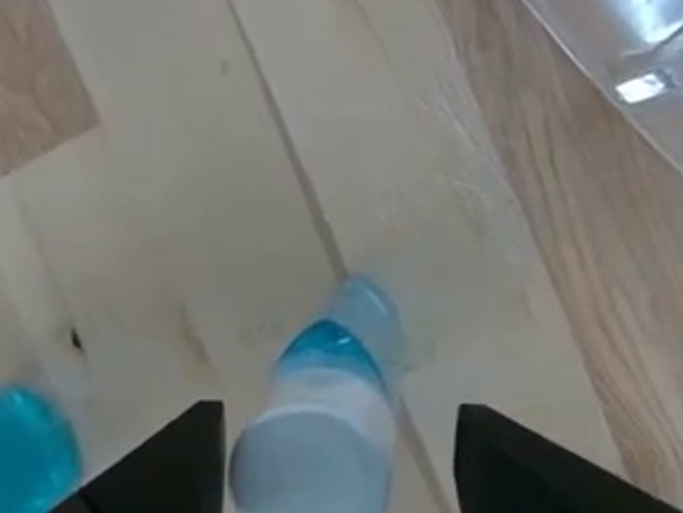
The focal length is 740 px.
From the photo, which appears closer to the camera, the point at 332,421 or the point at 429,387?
the point at 332,421

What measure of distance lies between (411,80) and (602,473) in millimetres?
116

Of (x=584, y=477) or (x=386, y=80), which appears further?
(x=386, y=80)

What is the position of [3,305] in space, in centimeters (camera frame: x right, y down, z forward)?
(-9.5, 1.4, 19.8)

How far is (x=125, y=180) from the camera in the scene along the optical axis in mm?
190

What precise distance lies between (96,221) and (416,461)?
0.105m

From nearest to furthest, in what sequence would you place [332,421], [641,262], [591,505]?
[591,505]
[332,421]
[641,262]

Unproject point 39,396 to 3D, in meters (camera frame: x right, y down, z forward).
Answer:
(-0.086, 0.040, 0.200)

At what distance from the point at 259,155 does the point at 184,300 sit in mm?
43

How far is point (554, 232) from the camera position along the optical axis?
0.179m

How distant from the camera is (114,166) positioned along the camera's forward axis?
190 mm

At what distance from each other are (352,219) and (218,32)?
56 millimetres

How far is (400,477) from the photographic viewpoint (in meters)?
0.191

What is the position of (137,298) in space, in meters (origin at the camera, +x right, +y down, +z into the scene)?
(-0.055, 0.011, 0.193)

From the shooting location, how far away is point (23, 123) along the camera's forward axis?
191mm

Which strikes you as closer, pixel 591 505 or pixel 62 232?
pixel 591 505

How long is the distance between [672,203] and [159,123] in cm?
12.3

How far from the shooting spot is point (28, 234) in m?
0.195

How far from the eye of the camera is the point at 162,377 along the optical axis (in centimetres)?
19.5

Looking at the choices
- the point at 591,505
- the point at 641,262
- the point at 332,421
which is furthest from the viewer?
the point at 641,262

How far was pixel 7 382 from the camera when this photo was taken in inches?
7.92

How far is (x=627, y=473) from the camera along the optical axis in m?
0.184
